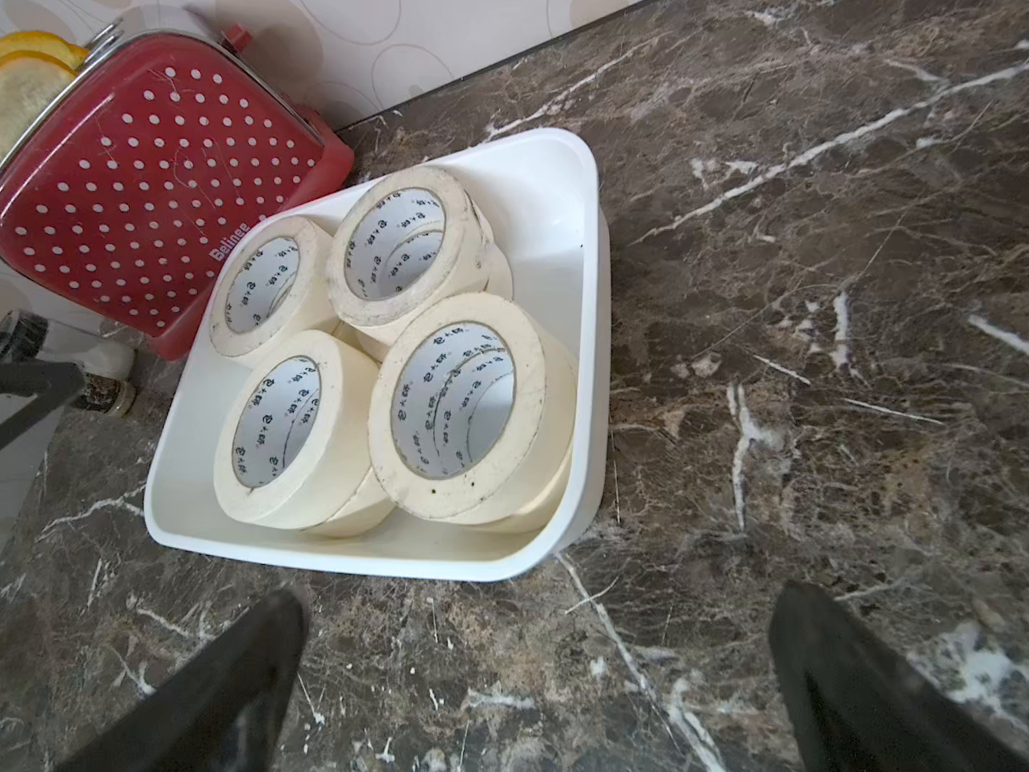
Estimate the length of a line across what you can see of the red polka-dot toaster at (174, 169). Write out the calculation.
Real size ≈ 24.4 cm
Endpoints: (65, 296), (255, 76)
Apparent size = √((255 - 65)² + (296 - 76)²) = 291 px
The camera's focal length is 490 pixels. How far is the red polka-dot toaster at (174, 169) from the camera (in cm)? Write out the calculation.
Depth = focal length · real size / apparent size = 490 · 24.4 / 291 = 41.1 cm
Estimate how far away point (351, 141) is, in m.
0.552
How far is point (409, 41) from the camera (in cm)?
51.6
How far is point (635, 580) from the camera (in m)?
0.258
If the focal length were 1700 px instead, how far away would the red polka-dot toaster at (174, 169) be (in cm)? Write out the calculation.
Depth = focal length · real size / apparent size = 1700 · 24.4 / 291 = 142.5 cm
